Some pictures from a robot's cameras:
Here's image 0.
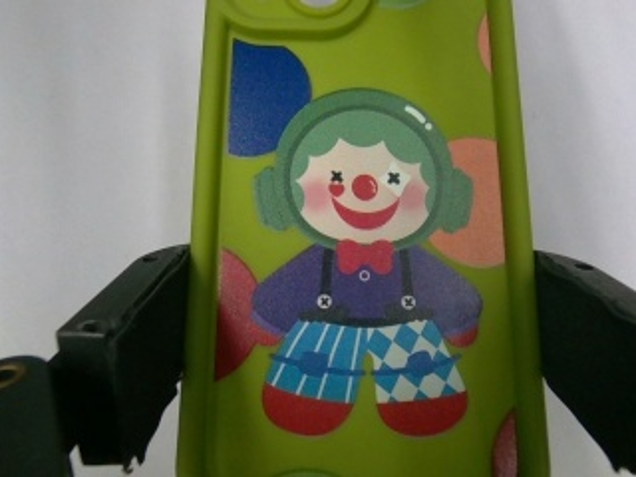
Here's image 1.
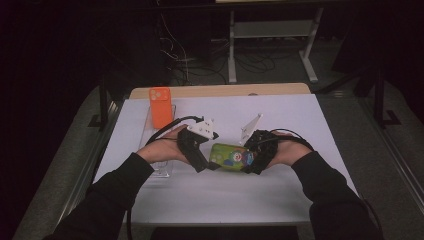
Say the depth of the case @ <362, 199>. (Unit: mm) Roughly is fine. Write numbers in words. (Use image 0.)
eighty-seven millimetres
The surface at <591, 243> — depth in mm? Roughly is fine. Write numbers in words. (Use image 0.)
one hundred eighty-seven millimetres
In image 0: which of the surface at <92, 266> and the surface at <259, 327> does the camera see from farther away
the surface at <92, 266>
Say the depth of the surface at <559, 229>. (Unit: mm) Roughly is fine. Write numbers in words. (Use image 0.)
one hundred eighty-seven millimetres
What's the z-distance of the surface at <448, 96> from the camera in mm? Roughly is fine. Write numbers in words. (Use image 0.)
ninety millimetres
